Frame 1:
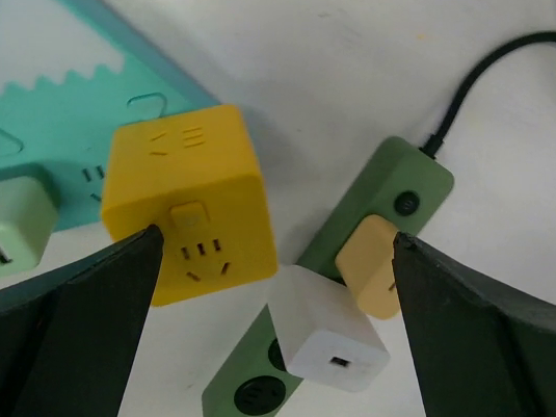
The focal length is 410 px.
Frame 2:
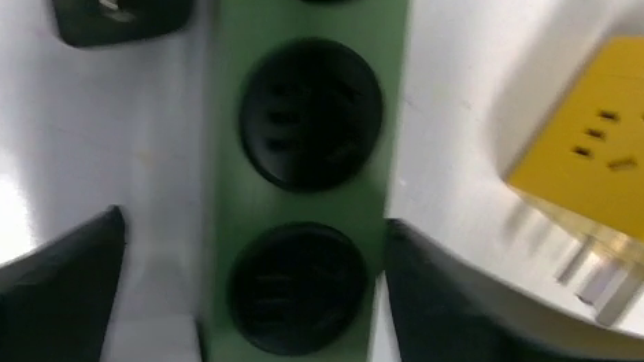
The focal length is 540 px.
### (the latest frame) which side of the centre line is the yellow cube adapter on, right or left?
right

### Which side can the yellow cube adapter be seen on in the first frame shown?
left

